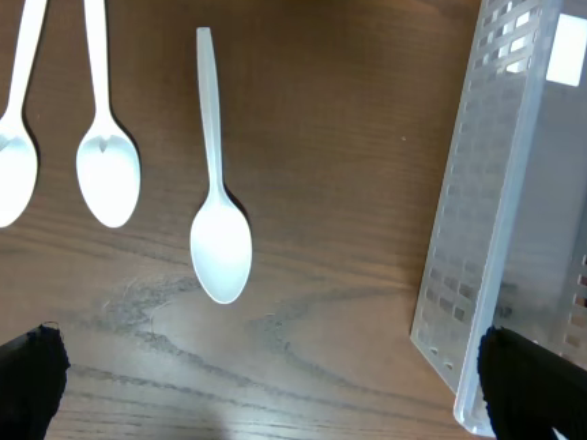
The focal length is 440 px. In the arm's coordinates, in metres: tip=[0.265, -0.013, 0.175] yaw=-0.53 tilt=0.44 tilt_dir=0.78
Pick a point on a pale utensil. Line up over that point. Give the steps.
Pale utensil: pixel (219, 226)
Where the gripper would land: (232, 239)
Error right in the picture ≈ -0.008 m
Error up in the picture ≈ 0.008 m
Picture right, in the arm's axes = (cos(yaw), sin(yaw)) = (cos(-0.53), sin(-0.53)) = (0.863, -0.506)
Picture up, in the arm's axes = (-sin(yaw), cos(yaw)) = (0.506, 0.863)
Move = error right × picture right + error up × picture up = -0.008 × (0.863, -0.506) + 0.008 × (0.506, 0.863) = (-0.003, 0.011) m
New position = tip + move = (0.265, -0.013) + (-0.003, 0.011) = (0.262, -0.002) m
Length of the move = √((-0.003)² + 0.011²) = 0.011 m
Lined up before moving (within 0.02 m)? 0.011 < 0.02, so yes
